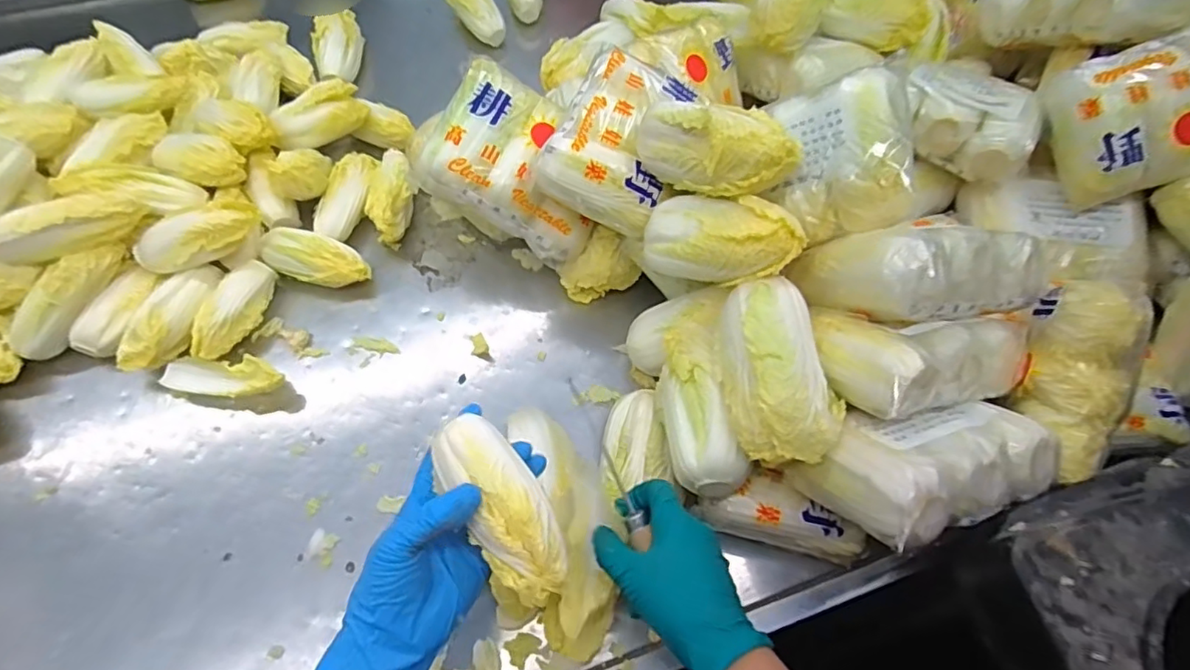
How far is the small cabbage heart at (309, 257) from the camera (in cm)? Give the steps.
Edges: (259, 247), (371, 272)
Physical size ≈ 12.5 cm
Size in pixels = √((371 - 259)² + (272 - 247)²) = 115 px
Focal length ≈ 580 px
Distance = focal length · physical size / size in pixels = 580 · 12.5 / 115 = 63.0 cm
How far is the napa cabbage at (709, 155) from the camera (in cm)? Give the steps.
Edges: (635, 141), (802, 158)
Physical size ≈ 14.1 cm
Size in pixels = √((802 - 635)² + (158 - 141)²) = 168 px
Distance = focal length · physical size / size in pixels = 580 · 14.1 / 168 = 48.7 cm
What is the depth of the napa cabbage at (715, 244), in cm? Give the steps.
Edges: (643, 240), (807, 240)
Physical size ≈ 14.1 cm
Size in pixels = 807 - 643 = 164 px
Distance = focal length · physical size / size in pixels = 580 · 14.1 / 164 = 49.9 cm
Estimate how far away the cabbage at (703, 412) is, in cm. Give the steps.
Edges: (667, 345), (723, 497)
Physical size ≈ 13.5 cm
Size in pixels = √((723 - 667)² + (497 - 345)²) = 162 px
Distance = focal length · physical size / size in pixels = 580 · 13.5 / 162 = 48.3 cm
